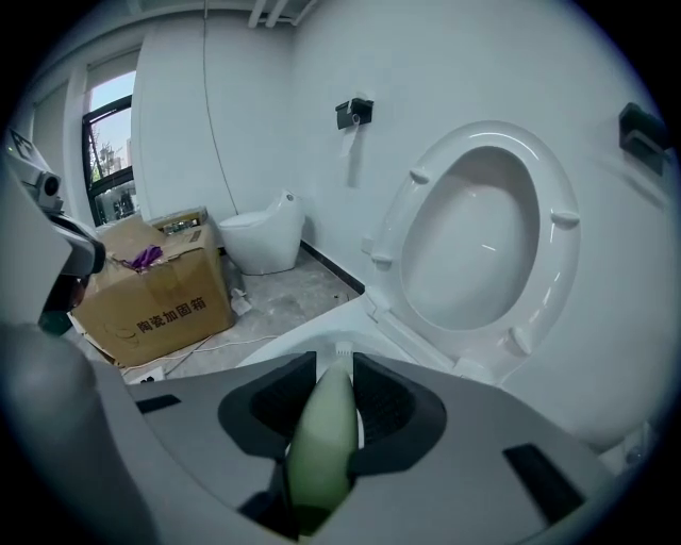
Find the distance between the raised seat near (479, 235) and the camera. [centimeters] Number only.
23.2

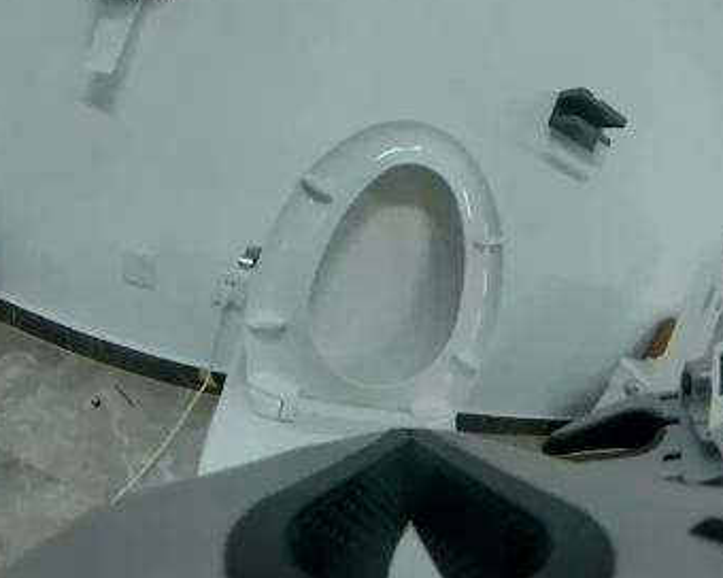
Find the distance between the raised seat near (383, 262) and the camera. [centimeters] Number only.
48.4

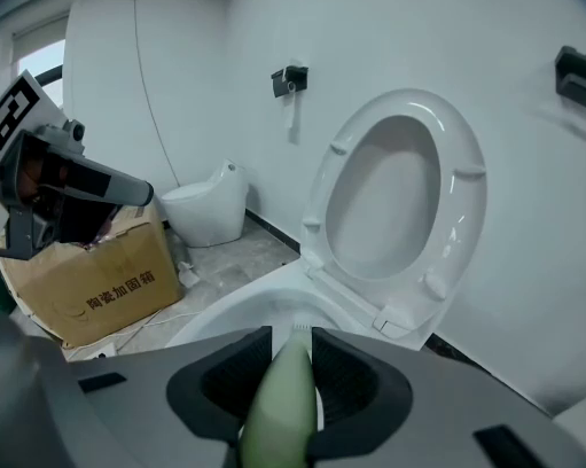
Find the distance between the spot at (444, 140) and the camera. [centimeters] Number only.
19.9

